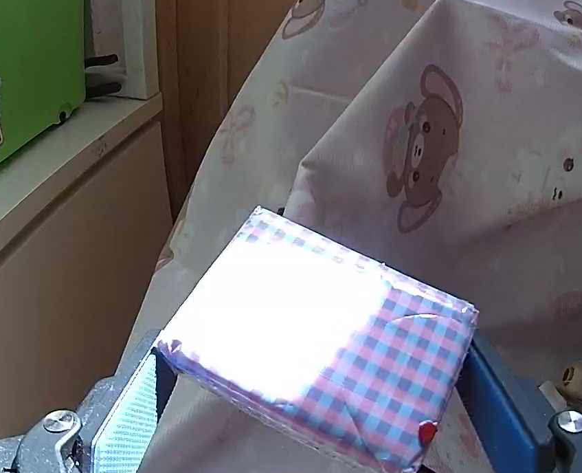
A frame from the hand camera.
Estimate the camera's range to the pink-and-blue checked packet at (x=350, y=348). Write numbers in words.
Ten centimetres.
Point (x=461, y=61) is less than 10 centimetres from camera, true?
No.
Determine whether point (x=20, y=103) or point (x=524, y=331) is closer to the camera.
Point (x=524, y=331).
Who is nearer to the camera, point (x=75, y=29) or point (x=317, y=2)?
Point (x=317, y=2).
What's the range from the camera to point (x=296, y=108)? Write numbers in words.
Twenty-eight centimetres.
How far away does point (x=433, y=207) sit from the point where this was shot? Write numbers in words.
Twenty-six centimetres.
